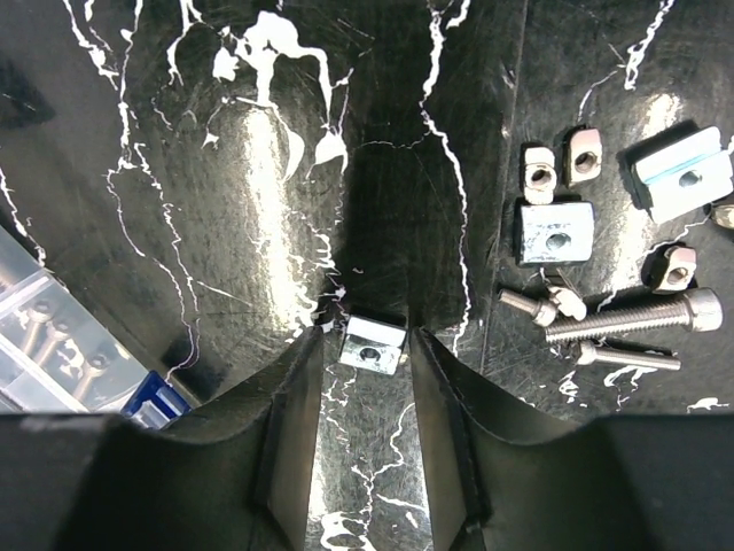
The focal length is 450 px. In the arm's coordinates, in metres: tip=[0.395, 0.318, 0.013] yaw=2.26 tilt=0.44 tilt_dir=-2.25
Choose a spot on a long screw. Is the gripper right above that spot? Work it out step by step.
Long screw: pixel (587, 352)
Where the gripper would land: (366, 337)
Error right in the image ~ 0.071 m
Error up in the image ~ -0.002 m
Image right, in the arm's axes = (cos(yaw), sin(yaw)) = (cos(2.26), sin(2.26)) = (-0.636, 0.772)
Image up, in the arm's axes = (-sin(yaw), cos(yaw)) = (-0.772, -0.636)
Move = error right * image right + error up * image up = 0.071 * (-0.636, 0.772) + (-0.002) * (-0.772, -0.636) = (-0.044, 0.056) m
New position = tip + move = (0.395, 0.318) + (-0.044, 0.056) = (0.351, 0.374) m
Length of the move = sqrt((-0.044)**2 + 0.056**2) = 0.071 m
Lined up (within 0.02 m)? 0.071 >= 0.02, so no
